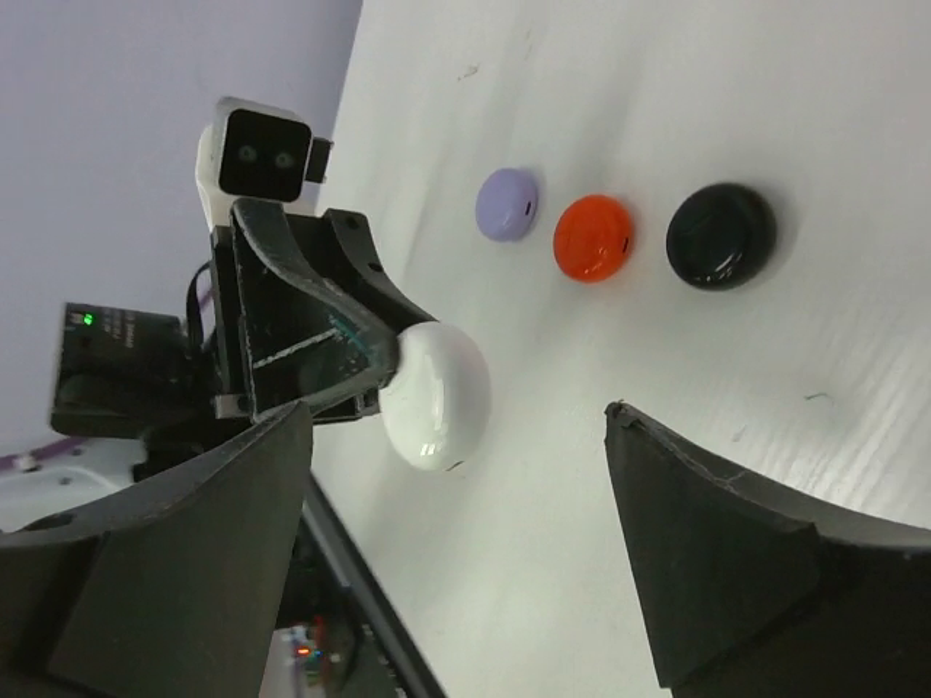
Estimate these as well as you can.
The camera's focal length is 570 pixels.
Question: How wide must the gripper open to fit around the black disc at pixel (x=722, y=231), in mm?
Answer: 45

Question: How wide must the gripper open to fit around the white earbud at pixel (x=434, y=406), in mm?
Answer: 34

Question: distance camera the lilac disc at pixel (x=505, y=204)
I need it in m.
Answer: 0.370

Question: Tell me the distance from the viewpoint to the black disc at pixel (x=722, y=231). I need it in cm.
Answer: 24.4

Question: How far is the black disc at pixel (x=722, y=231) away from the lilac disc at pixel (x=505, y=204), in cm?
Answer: 15.8

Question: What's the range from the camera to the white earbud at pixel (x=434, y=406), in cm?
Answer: 17.1

